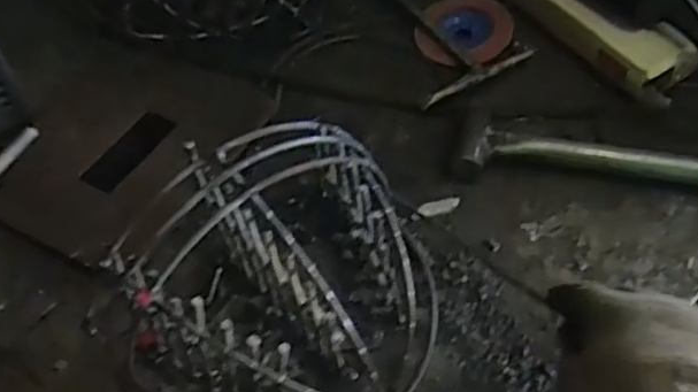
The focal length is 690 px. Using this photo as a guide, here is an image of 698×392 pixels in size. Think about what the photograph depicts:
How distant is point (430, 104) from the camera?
2.064 ft

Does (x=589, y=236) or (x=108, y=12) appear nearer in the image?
(x=589, y=236)

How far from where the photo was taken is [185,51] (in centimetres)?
68.8

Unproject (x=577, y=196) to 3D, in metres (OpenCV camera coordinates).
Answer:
(0.192, 0.000, 0.580)

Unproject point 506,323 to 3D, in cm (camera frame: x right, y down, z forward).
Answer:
(11.6, 9.4, 50.6)

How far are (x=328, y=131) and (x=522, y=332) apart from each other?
203mm

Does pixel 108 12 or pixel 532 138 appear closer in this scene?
pixel 532 138

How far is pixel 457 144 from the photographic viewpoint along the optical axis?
1.927 ft

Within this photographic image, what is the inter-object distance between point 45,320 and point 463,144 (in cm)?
35.7

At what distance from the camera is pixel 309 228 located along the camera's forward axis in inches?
22.33

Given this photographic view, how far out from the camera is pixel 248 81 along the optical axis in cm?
66.9

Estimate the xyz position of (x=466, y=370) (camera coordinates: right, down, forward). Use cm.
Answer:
(8.2, 12.2, 48.1)

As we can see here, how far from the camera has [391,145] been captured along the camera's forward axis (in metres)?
0.627

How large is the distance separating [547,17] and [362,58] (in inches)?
7.17

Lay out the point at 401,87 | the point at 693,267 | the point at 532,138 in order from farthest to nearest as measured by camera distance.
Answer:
the point at 401,87 → the point at 532,138 → the point at 693,267

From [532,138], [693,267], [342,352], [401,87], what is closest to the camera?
[342,352]

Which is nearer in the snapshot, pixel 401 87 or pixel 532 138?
pixel 532 138

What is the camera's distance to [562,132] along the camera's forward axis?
61.7cm

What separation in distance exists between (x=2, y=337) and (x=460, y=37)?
0.485 m

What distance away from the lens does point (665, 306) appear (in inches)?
14.76

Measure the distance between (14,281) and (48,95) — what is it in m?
0.201

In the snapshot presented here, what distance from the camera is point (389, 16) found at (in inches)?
28.15

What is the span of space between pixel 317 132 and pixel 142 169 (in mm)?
187
